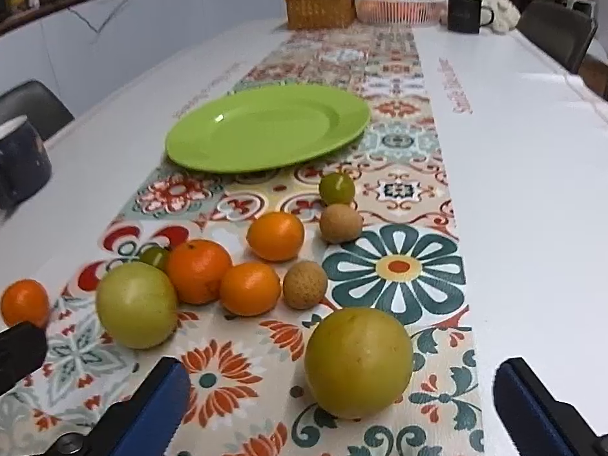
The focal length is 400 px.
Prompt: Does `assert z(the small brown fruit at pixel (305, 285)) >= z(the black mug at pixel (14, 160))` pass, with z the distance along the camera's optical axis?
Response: No.

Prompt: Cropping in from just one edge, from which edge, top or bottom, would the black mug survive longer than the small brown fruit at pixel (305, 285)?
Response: Bottom.

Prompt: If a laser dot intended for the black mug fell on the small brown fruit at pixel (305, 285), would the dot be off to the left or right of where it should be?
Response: Right.

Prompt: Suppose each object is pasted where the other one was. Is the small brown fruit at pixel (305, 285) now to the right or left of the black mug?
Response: Left.

